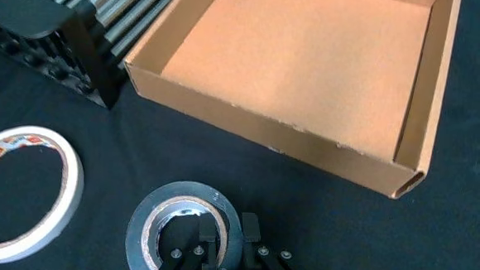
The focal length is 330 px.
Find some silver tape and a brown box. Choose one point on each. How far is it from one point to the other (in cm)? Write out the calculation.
Silver tape: pixel (166, 206), depth: about 18.7 cm
Brown box: pixel (265, 127), depth: about 21.0 cm
Gap in the image plane: about 7.5 cm
Depth gap = 21.0 - 18.7 = 2.3 cm
Total distance = sqrt(gap in the image plane^2 + depth gap^2) = sqrt(7.5^2 + 2.3^2) = 7.8 cm
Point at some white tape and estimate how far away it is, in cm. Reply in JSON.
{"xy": [12, 194], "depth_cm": 22.4}
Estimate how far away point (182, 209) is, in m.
0.194
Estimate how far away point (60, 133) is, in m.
0.249
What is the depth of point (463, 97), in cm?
24.3
